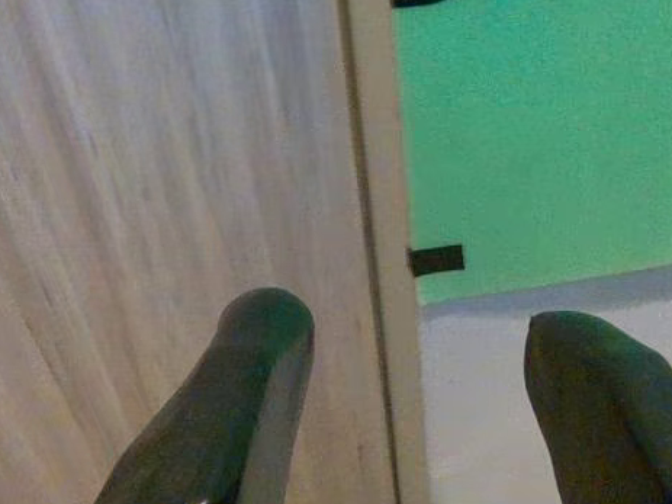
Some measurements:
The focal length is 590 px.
deeper object, the spot at pixel (x=591, y=45) vs the spot at pixel (x=643, y=429): spot at pixel (x=591, y=45)
camera distance difference the spot at pixel (x=462, y=281) vs the spot at pixel (x=607, y=349) (inches): 11
3D distance between the spot at pixel (x=591, y=45) and the spot at pixel (x=607, y=349) (inches): 11
Euclidean distance the spot at pixel (x=643, y=429) to the spot at pixel (x=634, y=175) (inches): 13
